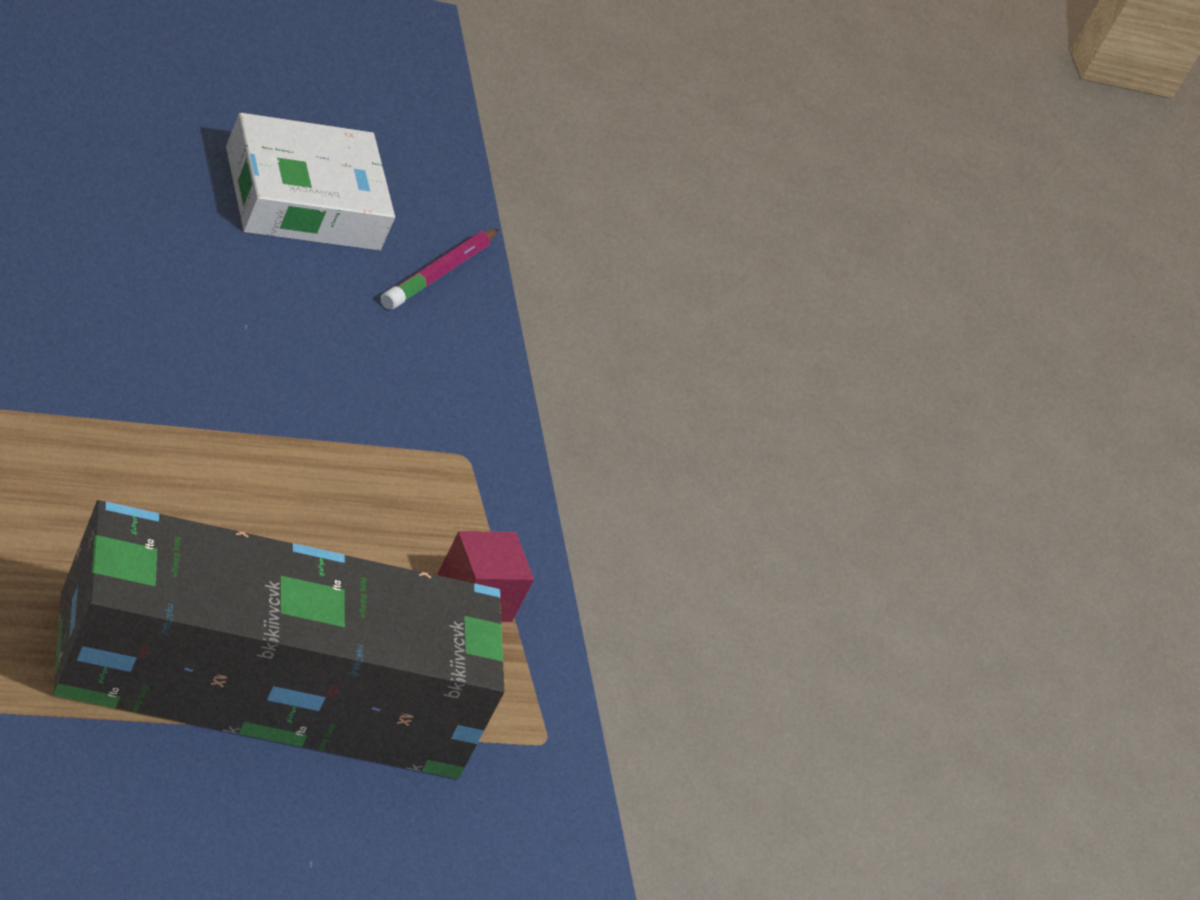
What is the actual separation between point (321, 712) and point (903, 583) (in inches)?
57.31

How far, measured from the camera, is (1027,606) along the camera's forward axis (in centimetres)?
311.5

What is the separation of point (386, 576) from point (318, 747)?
90 millimetres

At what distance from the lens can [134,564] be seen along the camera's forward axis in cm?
164.2

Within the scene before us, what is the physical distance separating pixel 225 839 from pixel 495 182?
1.696 metres

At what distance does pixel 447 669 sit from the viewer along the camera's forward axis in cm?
166.9

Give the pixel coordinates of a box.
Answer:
(309, 182)

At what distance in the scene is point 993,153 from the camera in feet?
11.883

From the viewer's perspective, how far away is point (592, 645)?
9.418ft

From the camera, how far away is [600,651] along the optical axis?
2869mm

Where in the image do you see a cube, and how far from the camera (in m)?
[491,566], 1.784 m

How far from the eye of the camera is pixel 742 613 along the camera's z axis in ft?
9.735

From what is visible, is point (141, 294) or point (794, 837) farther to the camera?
point (794, 837)

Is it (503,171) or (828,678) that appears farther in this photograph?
(503,171)

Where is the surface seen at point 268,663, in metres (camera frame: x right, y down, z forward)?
(-0.158, 0.102, 1.650)

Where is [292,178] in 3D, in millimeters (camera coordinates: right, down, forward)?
(-175, -154, 1960)

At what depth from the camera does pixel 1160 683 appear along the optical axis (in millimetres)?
3107

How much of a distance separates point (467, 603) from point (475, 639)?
0.024m

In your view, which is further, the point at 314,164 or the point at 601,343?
the point at 601,343
